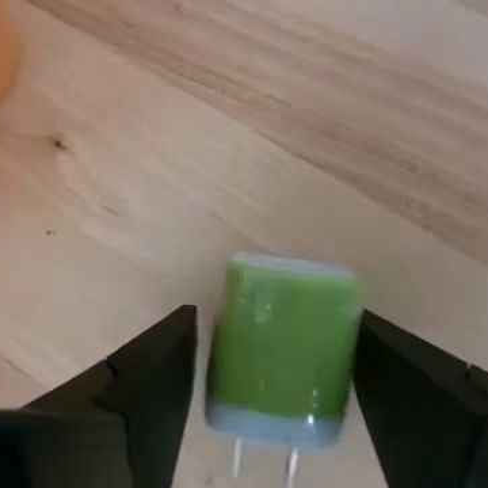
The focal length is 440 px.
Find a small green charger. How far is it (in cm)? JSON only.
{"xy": [282, 349], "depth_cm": 8.6}
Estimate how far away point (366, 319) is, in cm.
9.7
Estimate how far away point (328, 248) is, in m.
0.105
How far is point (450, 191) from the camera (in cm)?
9.8
